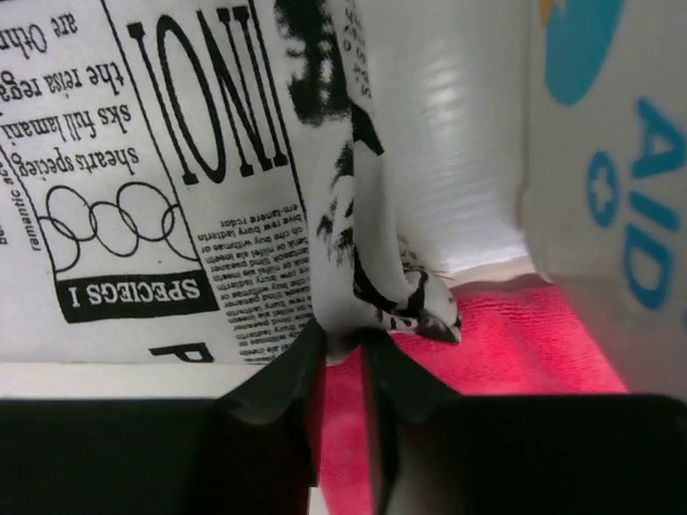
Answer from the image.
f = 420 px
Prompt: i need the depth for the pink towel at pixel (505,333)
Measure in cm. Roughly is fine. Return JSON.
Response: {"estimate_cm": 15}

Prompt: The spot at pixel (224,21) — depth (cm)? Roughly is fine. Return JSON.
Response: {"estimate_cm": 11}

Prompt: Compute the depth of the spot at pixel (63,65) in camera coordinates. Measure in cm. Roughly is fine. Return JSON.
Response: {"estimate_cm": 12}

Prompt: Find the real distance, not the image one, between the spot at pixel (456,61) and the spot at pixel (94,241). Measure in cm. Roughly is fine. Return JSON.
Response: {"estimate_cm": 13}

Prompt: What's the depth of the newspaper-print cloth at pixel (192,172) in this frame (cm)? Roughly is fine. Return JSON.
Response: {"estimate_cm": 12}

